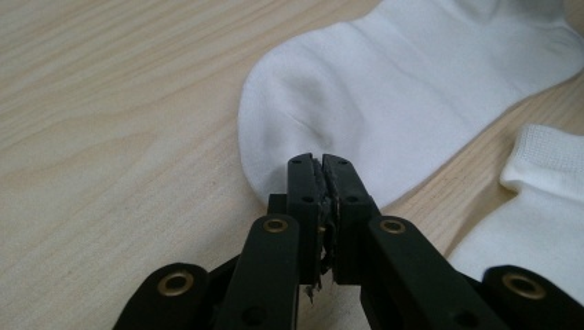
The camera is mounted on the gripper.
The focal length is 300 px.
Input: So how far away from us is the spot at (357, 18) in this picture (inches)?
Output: 6.1
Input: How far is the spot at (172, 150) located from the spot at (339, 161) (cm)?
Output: 6.7
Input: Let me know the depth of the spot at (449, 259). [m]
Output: 0.108
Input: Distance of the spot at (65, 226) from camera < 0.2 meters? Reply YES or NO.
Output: YES
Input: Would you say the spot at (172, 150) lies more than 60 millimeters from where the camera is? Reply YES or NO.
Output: YES
